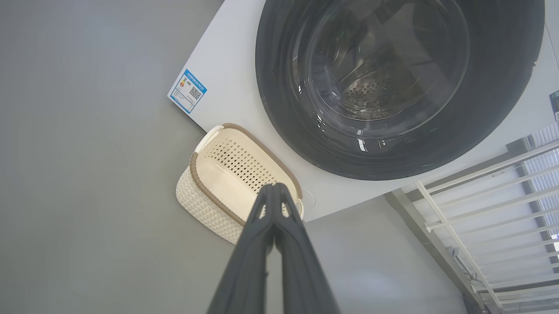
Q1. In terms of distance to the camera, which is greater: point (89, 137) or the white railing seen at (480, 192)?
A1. white railing seen at (480, 192)

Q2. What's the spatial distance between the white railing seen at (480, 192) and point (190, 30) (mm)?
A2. 1901

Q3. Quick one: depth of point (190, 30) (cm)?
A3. 78.5

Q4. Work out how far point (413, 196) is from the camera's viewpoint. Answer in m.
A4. 1.618

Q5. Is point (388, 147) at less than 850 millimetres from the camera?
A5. Yes.

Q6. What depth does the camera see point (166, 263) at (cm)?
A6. 39.6

